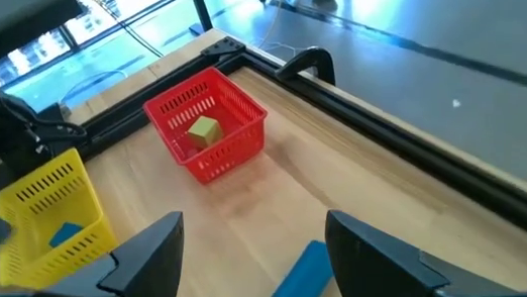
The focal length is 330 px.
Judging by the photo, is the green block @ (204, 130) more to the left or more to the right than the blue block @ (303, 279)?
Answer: left
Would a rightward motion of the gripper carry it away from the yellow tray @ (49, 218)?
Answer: yep
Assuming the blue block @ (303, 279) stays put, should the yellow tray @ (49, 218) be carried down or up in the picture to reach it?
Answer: down
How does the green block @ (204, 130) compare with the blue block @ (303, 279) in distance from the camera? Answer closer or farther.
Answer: farther
